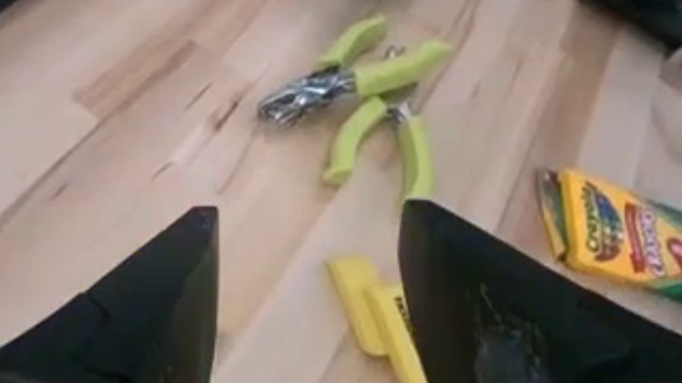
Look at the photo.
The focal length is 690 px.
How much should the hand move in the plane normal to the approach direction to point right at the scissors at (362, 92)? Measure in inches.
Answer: You'd move 2.2 in to the right and 3.3 in down.
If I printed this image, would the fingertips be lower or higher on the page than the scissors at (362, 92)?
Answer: The fingertips are lower in the image.
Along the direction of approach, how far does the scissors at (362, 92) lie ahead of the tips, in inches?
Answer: About 12.5 in.
